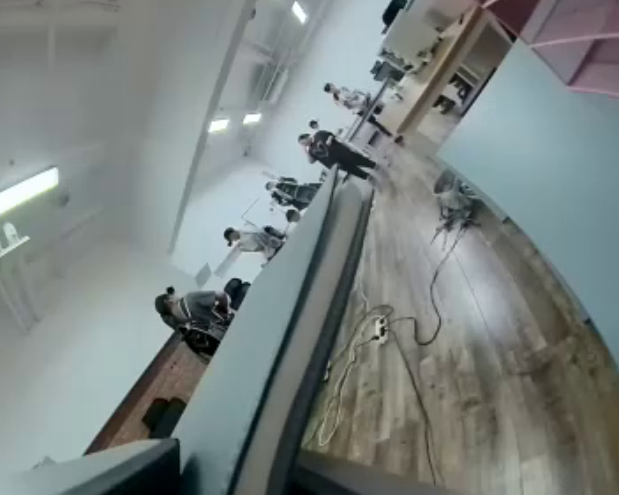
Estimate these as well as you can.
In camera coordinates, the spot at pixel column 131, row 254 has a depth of 3.2 m.
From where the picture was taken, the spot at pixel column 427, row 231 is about 2.2 m away.
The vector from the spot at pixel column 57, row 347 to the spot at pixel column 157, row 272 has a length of 1.7 m.
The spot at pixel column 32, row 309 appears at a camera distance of 1.6 m.
